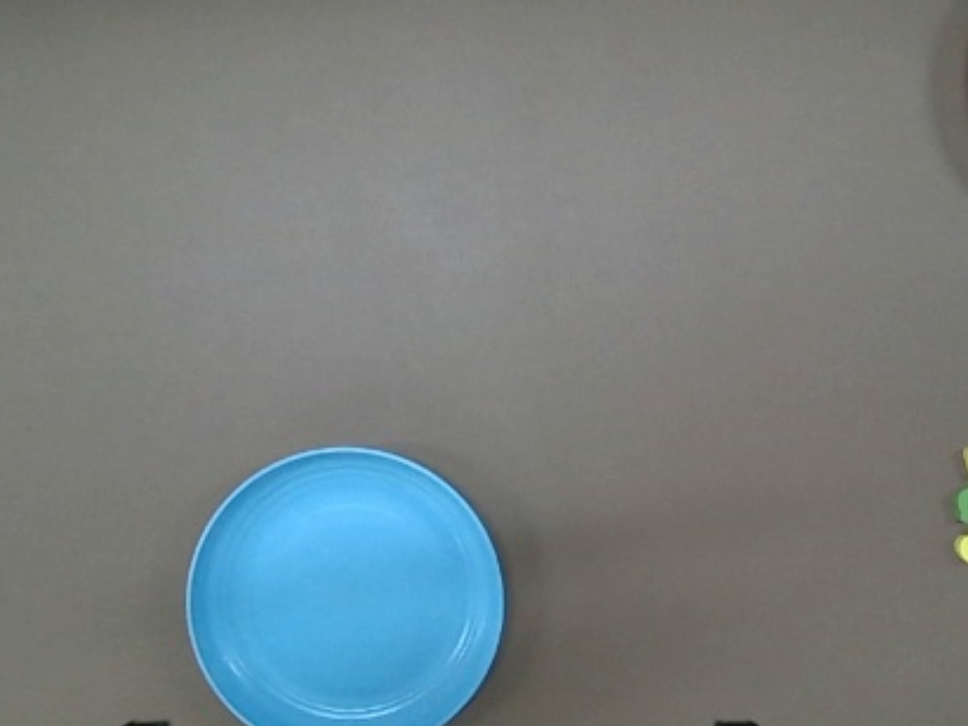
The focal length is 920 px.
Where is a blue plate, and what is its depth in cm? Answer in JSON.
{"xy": [342, 578], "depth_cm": 59.1}
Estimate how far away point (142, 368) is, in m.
0.58
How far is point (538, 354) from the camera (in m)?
0.59
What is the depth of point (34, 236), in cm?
57.7
